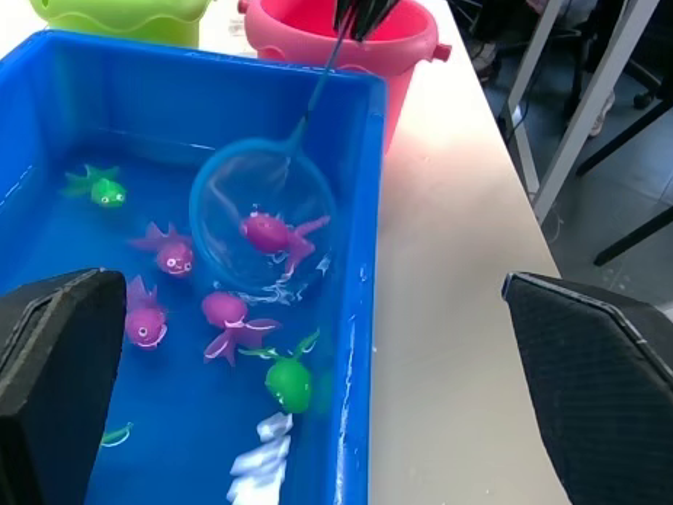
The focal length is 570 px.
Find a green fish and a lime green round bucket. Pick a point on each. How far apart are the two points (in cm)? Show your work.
Green fish: pixel (99, 182), depth ≈ 31.6 cm
Lime green round bucket: pixel (147, 6), depth ≈ 32.0 cm
Difference in the image plane ≈ 10.4 cm
Depth difference = 32.0 - 31.6 = 0.4 cm
Distance = √(difference in the image plane² + depth difference²) = √(10.4² + 0.4²) = 10.4 cm
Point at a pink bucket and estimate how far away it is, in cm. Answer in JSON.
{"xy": [305, 8], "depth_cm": 35.8}
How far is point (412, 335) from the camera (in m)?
0.266
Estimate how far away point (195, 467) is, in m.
0.204
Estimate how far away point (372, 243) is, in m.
0.206
